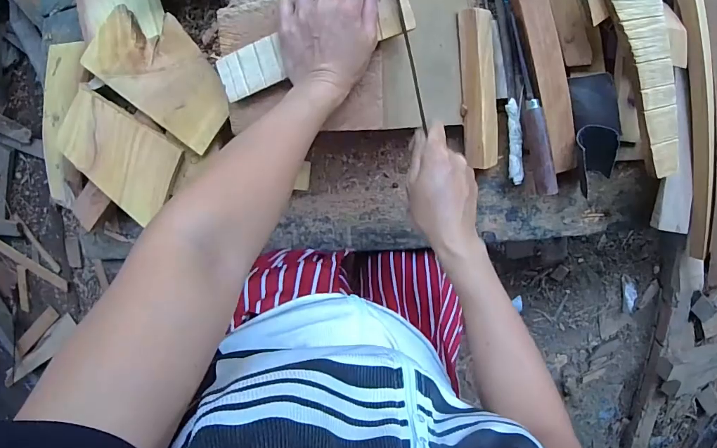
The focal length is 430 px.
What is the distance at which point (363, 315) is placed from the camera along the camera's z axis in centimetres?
40.0

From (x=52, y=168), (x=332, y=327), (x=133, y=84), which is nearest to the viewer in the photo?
(x=332, y=327)

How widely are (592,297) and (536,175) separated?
104.7 cm

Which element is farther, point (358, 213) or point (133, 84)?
point (358, 213)

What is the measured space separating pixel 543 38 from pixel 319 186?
1.264 ft

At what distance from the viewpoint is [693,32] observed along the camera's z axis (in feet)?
1.44

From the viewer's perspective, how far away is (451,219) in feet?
1.33

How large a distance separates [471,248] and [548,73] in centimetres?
30.6

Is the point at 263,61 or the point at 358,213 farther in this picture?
the point at 358,213

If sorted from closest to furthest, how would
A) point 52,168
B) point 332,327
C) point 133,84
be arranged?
point 332,327 → point 133,84 → point 52,168

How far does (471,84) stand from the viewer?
1.766 ft

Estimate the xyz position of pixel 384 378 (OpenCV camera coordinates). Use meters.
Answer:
(0.014, 0.088, 0.235)

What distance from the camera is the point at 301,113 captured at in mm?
344

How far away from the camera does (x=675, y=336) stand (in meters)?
1.31

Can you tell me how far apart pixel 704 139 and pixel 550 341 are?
1.09 m

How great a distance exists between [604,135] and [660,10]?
0.680 ft

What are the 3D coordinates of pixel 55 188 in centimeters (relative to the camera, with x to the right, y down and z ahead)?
(-50.8, -5.3, 59.1)

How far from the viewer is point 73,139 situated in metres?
0.52

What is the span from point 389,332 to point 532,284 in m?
1.10

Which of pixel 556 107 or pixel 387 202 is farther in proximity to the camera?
pixel 387 202

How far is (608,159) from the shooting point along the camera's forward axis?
1.883ft

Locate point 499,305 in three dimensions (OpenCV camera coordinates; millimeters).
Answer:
(131, 78, 385)

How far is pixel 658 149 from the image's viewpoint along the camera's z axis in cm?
47.6
